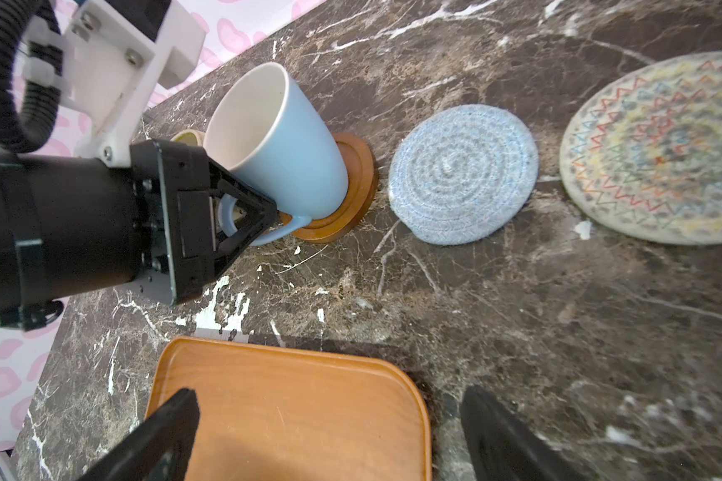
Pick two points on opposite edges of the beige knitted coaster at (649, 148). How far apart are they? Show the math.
Actual size ≈ 10.1 cm
Edges: (644, 67), (644, 239)
Apparent size = 239 - 67 = 172 px
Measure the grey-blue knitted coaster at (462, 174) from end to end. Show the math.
Actual size ≈ 10.6 cm
Edges: (417, 125), (509, 220)
Apparent size = √((509 - 417)² + (220 - 125)²) = 132 px
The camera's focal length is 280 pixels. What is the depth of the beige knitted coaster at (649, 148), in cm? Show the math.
Depth = focal length · actual size / apparent size = 280 · 10.1 / 172 = 16.4 cm
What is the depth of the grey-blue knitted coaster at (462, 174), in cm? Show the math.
Depth = focal length · actual size / apparent size = 280 · 10.6 / 132 = 22.5 cm
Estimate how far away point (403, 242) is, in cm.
22.6
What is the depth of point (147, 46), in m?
0.131
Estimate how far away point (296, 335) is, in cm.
25.5
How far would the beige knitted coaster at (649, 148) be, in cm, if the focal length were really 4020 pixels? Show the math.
Depth = focal length · actual size / apparent size = 4020 · 10.1 / 172 = 236.1 cm
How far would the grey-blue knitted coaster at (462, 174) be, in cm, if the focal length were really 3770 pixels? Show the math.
Depth = focal length · actual size / apparent size = 3770 · 10.6 / 132 = 302.7 cm
